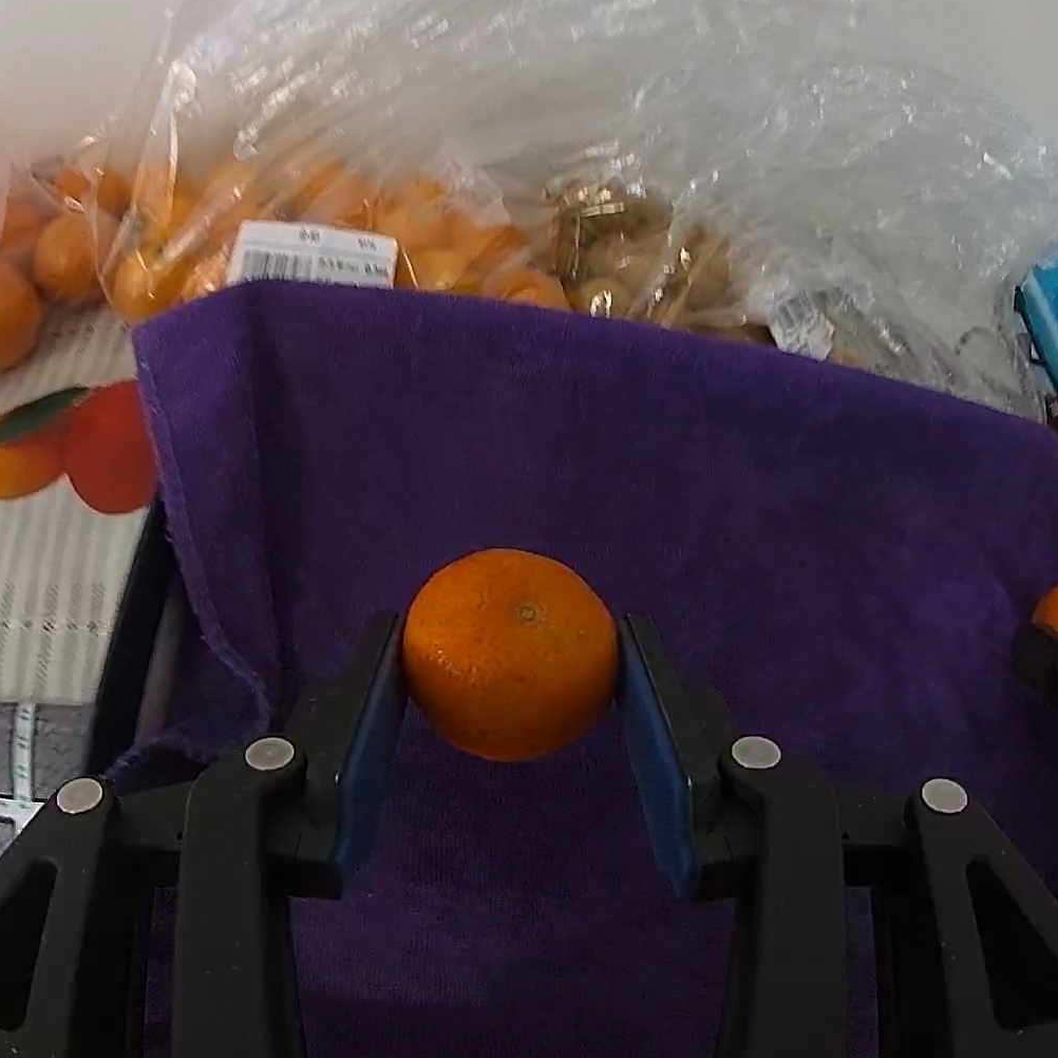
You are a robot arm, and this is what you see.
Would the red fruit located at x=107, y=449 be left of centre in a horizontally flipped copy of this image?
no
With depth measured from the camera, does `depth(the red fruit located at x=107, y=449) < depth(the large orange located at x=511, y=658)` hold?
no
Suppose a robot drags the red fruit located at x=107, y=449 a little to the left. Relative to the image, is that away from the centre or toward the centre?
away from the centre
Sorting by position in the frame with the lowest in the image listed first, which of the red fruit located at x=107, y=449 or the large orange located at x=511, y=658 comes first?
the large orange
